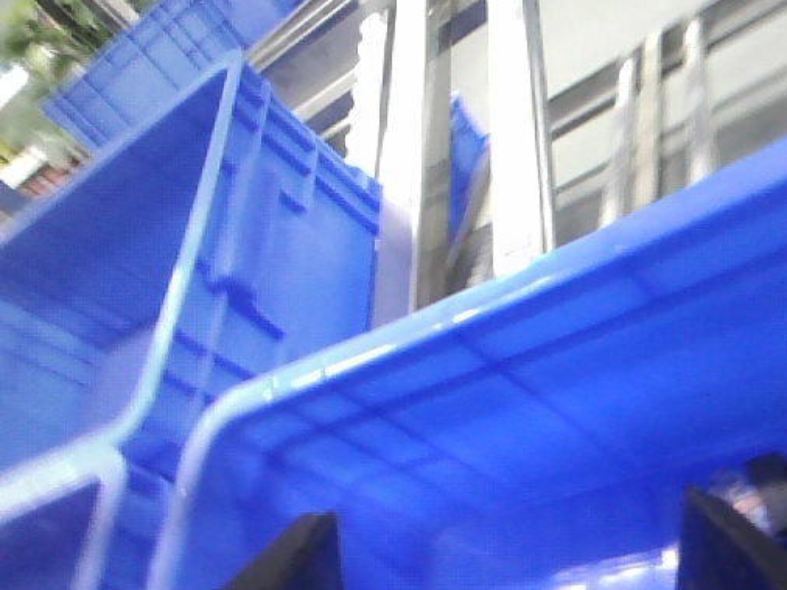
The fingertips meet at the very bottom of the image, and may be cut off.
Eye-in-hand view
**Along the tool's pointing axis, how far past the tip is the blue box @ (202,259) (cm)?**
33.4 cm

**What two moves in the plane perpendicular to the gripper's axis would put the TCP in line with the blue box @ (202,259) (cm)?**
Left: 17.3 cm and down: 3.5 cm

